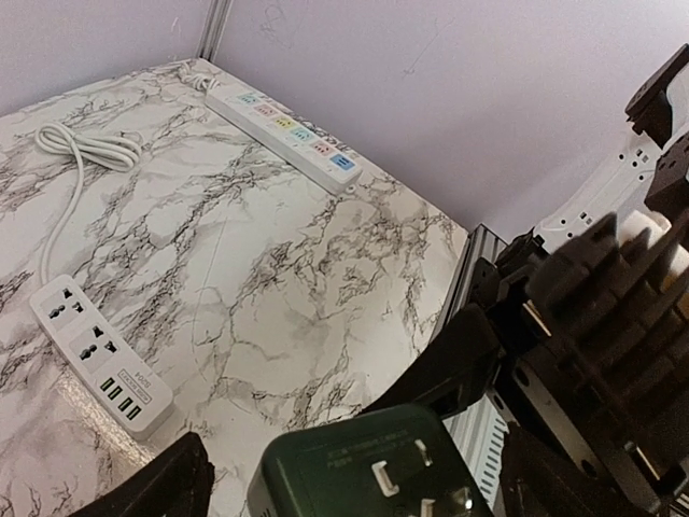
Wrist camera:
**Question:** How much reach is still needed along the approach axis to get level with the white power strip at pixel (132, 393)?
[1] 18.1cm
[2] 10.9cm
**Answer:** [2] 10.9cm

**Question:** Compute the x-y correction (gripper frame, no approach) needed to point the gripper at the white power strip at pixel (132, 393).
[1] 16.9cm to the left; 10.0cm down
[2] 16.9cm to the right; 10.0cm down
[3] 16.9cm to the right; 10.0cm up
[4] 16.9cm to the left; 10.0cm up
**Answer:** [1] 16.9cm to the left; 10.0cm down

